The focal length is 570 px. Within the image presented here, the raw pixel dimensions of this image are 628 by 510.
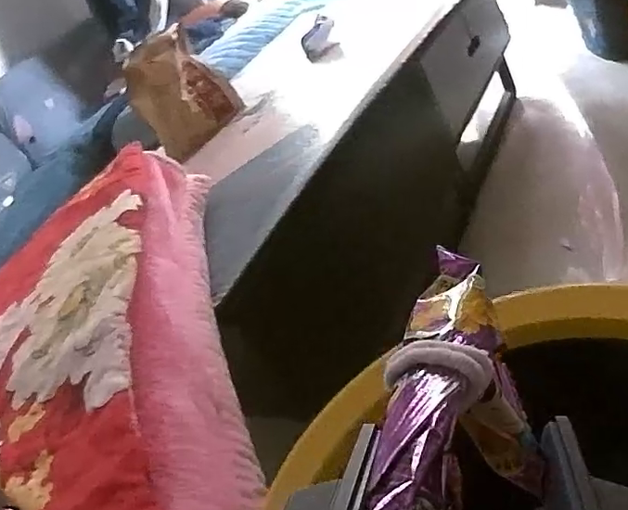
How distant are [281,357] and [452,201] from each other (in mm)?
604

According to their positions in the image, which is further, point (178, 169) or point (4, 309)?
point (178, 169)

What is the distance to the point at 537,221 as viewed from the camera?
112.8 cm

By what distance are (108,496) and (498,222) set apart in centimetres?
108.9

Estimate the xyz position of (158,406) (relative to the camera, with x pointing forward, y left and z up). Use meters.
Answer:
(0.311, 0.092, -0.083)

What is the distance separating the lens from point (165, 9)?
2.596 m

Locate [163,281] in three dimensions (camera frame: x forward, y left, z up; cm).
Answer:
(47.1, 12.7, -2.0)

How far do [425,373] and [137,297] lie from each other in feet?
1.106

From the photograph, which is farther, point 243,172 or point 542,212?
point 542,212

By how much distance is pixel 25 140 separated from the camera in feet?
8.981

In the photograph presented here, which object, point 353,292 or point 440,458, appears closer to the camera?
point 440,458

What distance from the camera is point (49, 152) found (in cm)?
278.4

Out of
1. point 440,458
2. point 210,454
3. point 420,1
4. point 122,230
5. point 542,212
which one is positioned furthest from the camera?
point 420,1

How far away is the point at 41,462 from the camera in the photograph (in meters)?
0.309

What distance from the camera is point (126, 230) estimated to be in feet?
1.653

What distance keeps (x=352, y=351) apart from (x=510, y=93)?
1.048 m

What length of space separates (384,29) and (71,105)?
2298 mm

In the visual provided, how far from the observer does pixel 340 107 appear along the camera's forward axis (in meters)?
0.949

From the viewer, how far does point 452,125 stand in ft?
3.840

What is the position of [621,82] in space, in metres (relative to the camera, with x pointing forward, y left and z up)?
(1.372, -0.823, 0.504)

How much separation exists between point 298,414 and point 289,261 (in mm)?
206

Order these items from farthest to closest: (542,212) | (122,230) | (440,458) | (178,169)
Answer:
(542,212) → (178,169) → (122,230) → (440,458)

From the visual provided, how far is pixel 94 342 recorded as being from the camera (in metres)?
0.365
